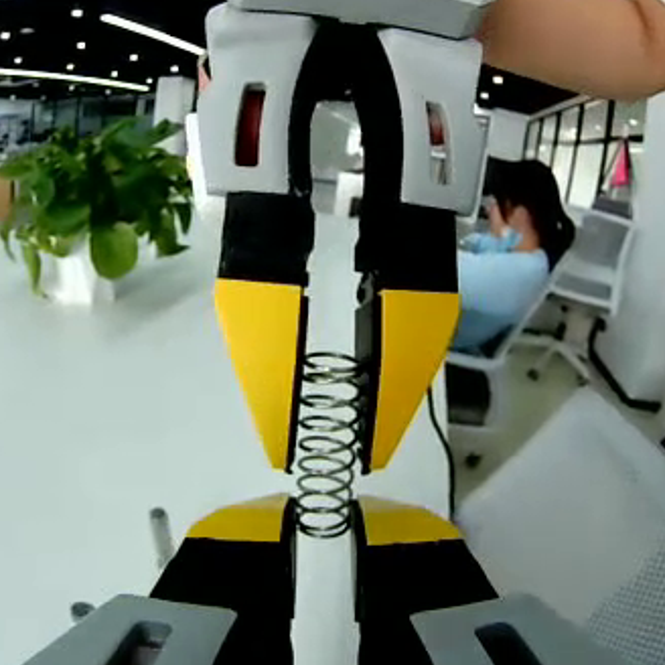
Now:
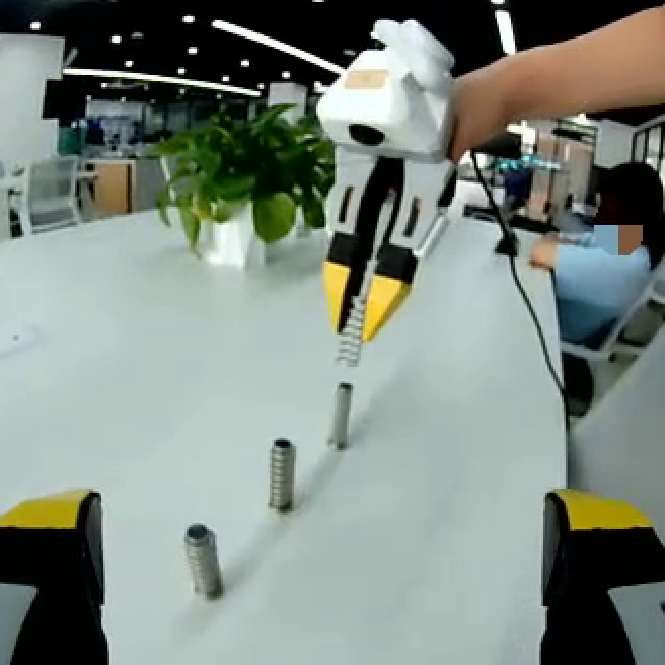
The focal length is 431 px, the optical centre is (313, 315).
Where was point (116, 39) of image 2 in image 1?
[5, 35]
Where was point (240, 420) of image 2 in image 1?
[64, 532]
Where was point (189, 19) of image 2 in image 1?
[78, 13]
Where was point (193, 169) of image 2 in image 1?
[32, 197]
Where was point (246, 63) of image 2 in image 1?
[134, 58]
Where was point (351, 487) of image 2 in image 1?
hidden
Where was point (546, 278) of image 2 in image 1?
hidden
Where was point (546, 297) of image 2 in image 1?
hidden
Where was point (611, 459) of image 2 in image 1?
[504, 555]
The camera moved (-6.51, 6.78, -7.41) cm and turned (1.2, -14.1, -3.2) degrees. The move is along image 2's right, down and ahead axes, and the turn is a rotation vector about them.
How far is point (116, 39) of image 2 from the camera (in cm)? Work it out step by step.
Same point in image 1: (5, 35)
Lens distortion: too large to triangulate
Depth ≈ 477.4 cm
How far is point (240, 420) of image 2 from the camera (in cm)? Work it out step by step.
Same point in image 1: (64, 532)
Lens distortion: too large to triangulate
Depth ≈ 36.3 cm
